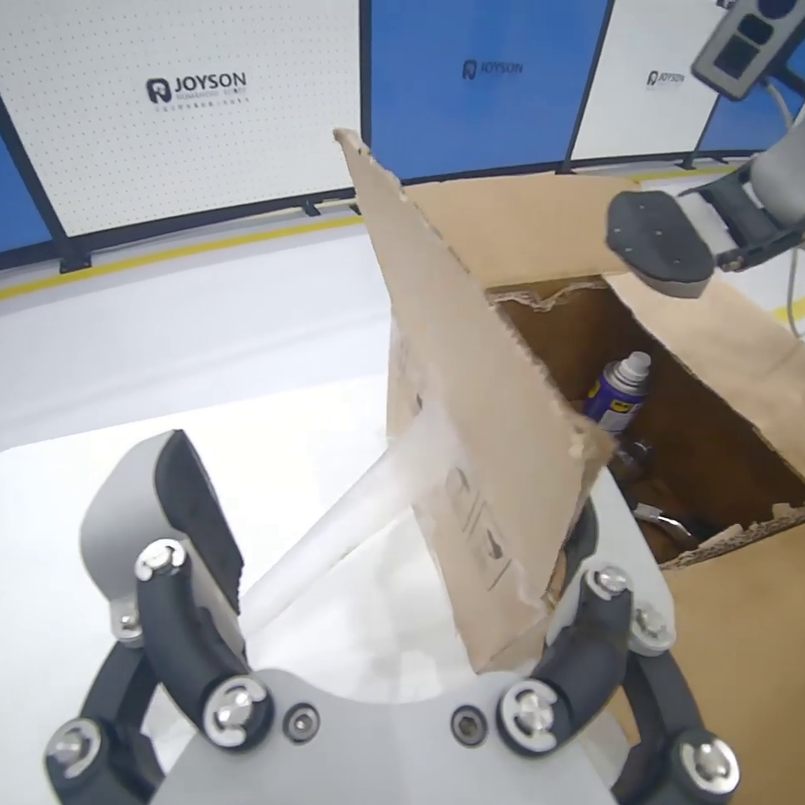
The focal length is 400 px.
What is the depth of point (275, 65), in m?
1.605
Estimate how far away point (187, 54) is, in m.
1.460
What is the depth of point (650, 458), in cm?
35.1
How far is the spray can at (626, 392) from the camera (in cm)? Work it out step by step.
Actual span ≈ 4.1 cm
Endpoints: (599, 377), (643, 402)
Span in pixels = sqrt((643 - 599)^2 + (402 - 377)^2) = 51 px
Distance = focal length * actual span / span in pixels = 400 * 4.1 / 51 = 32.2 cm
